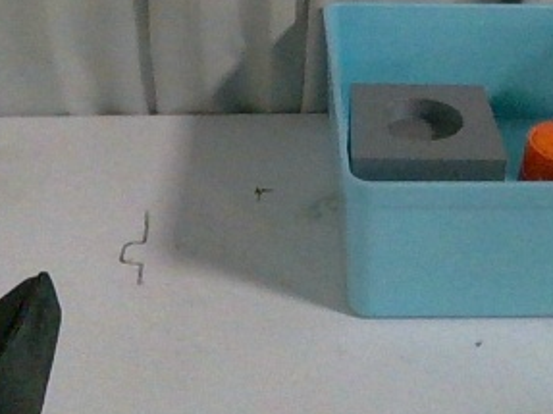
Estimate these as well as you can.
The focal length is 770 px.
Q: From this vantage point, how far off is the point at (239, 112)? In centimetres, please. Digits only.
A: 64.0
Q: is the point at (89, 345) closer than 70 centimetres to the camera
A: yes
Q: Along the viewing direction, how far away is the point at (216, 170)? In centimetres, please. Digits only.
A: 57.4
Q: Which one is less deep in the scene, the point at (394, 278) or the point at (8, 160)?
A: point at (394, 278)
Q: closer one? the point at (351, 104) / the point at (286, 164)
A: point at (351, 104)
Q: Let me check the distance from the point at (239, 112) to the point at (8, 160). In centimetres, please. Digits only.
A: 18.7
